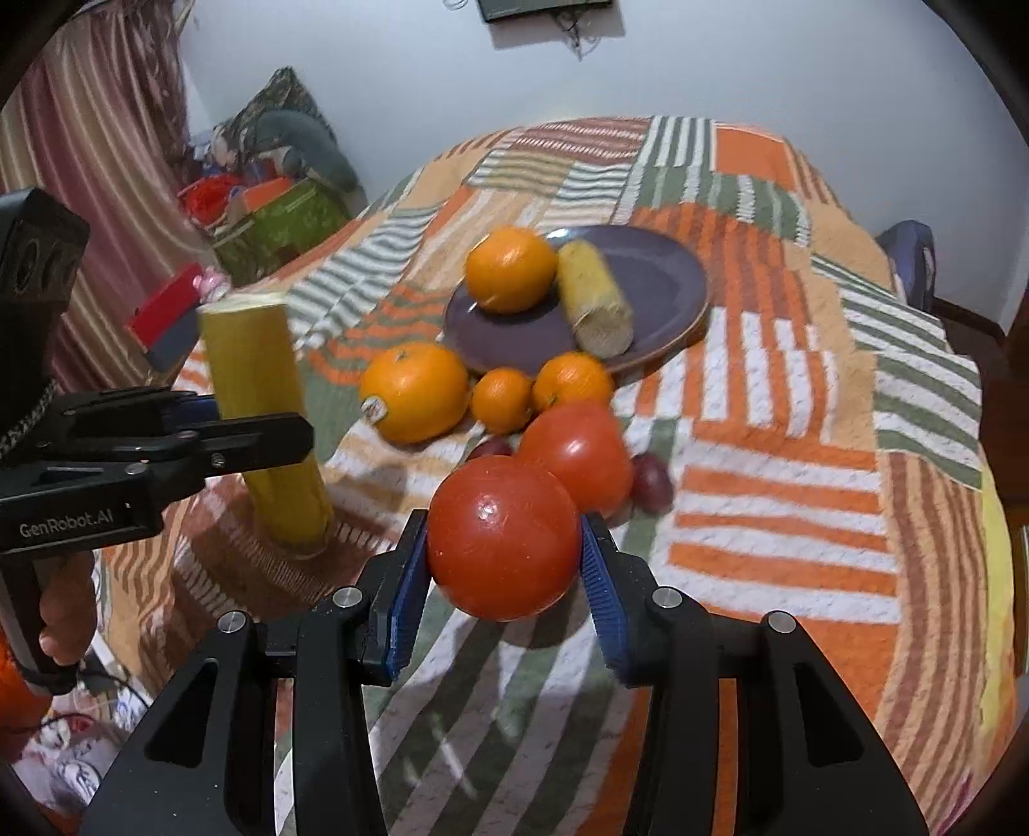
Is the red tomato seen at (x=505, y=538)'s width bigger than 2.6 centimetres? Write 1 for yes and 0 for no.
Answer: 1
Determine the distance from the striped patchwork blanket seen at (x=816, y=431) to the red tomato seen at (x=505, y=538). Measure in centimetres. Reply in plain English.
Answer: Somewhere around 17.4 centimetres.
